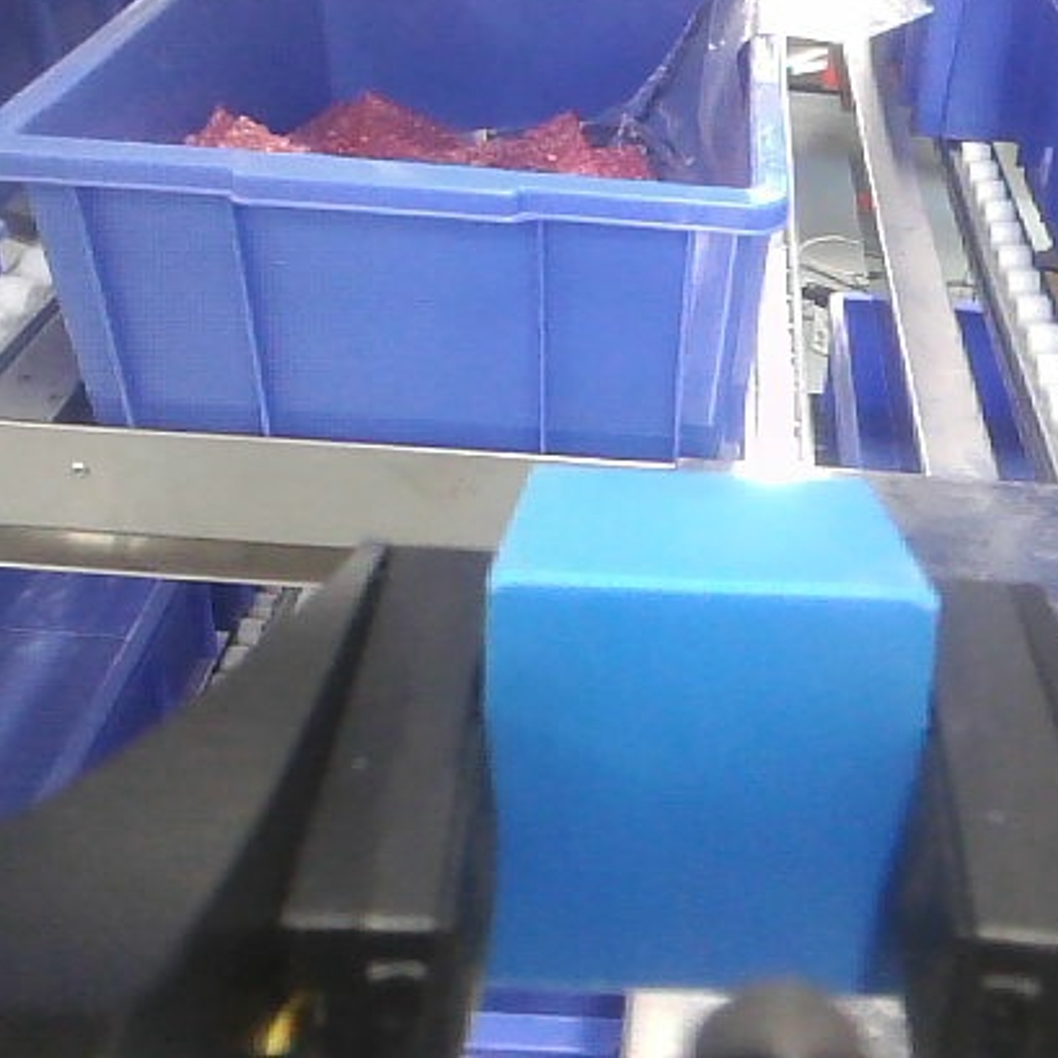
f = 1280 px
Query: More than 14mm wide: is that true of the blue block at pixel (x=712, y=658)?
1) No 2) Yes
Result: 2) Yes
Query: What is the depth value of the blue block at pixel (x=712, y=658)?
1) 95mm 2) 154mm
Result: 1) 95mm
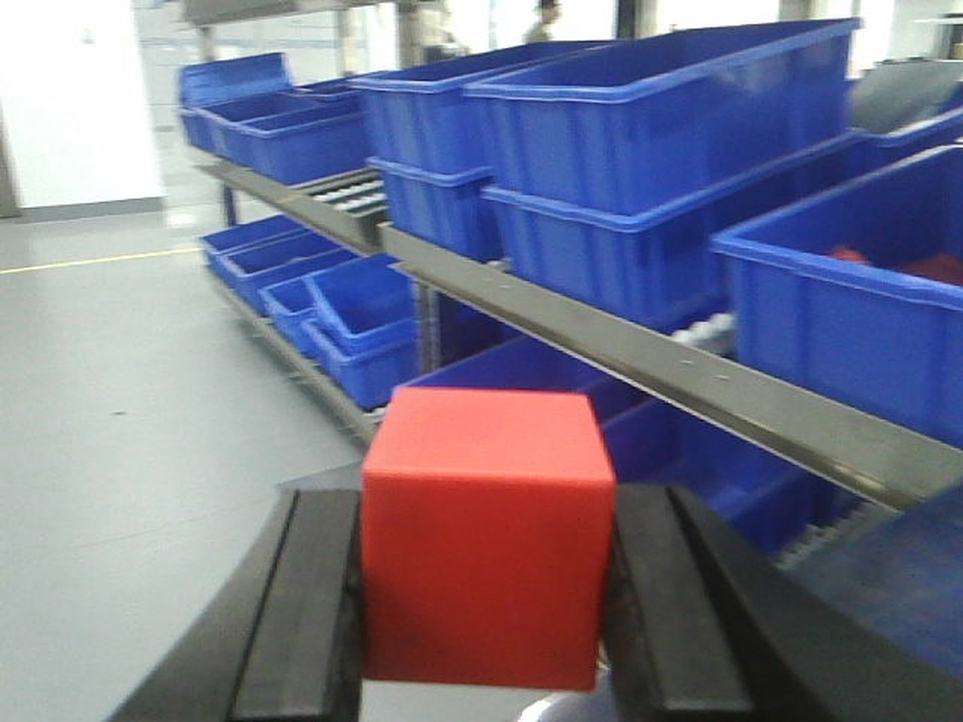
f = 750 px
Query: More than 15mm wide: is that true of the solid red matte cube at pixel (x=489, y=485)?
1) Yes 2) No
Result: 1) Yes
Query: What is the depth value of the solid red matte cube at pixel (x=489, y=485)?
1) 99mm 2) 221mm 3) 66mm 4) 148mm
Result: 1) 99mm
